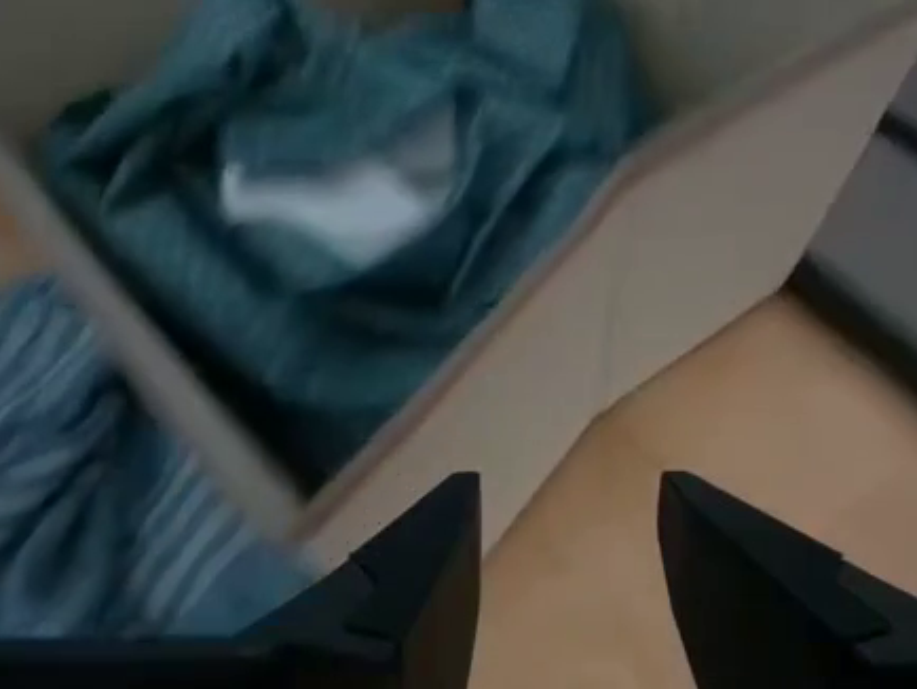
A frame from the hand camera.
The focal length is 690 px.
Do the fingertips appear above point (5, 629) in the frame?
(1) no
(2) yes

(2) yes

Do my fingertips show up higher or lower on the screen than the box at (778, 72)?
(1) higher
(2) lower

(2) lower

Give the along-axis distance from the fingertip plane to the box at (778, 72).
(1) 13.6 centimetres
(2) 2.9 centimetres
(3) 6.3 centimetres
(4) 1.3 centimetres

(1) 13.6 centimetres

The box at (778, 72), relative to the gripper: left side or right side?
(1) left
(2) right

(2) right

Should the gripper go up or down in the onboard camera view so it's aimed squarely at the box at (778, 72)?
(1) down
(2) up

(2) up

